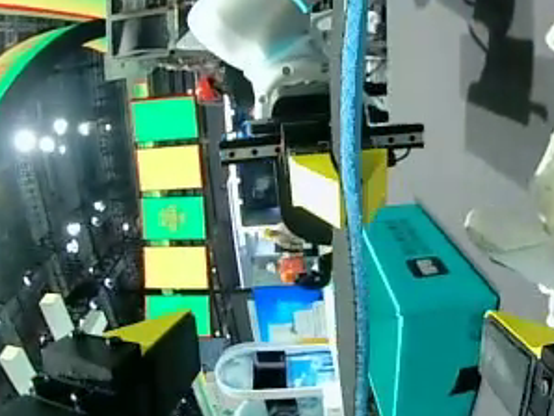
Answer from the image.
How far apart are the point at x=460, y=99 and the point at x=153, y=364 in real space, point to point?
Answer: 579 mm
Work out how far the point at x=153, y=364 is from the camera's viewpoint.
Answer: 85 mm
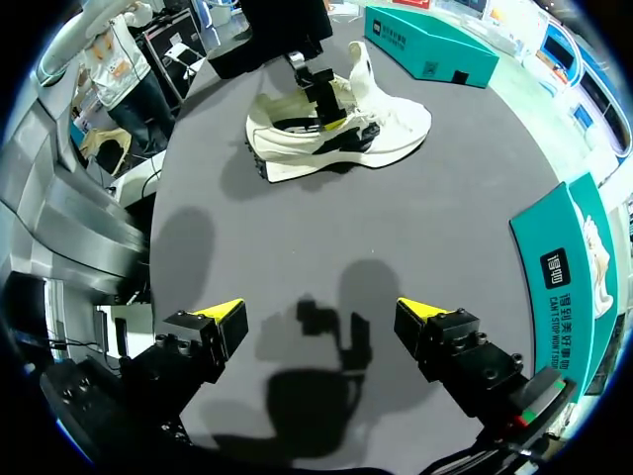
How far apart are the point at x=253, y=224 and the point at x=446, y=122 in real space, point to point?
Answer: 412 mm
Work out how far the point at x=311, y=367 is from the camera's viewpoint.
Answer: 210 mm
